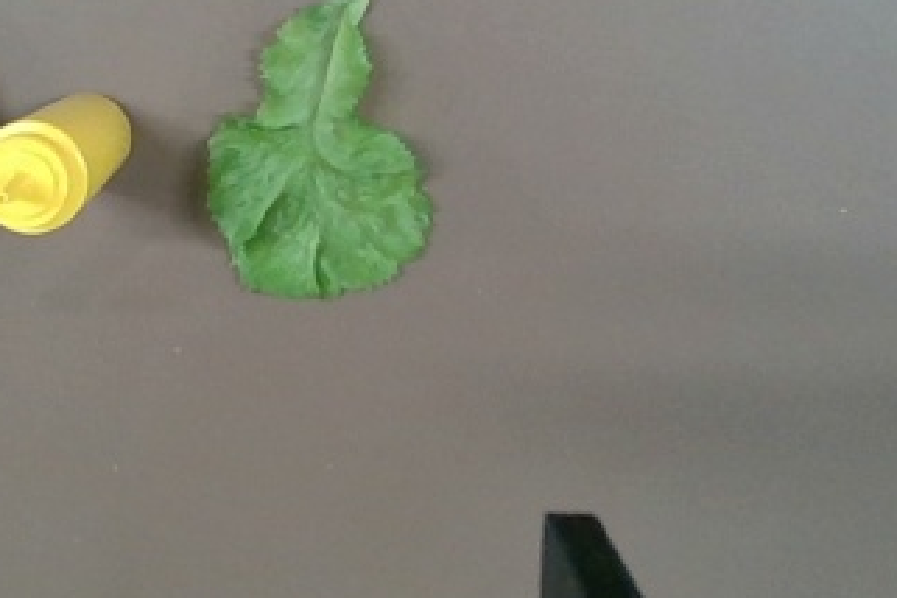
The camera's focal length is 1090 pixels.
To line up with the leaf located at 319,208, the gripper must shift right.
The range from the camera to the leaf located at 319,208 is 58 centimetres.
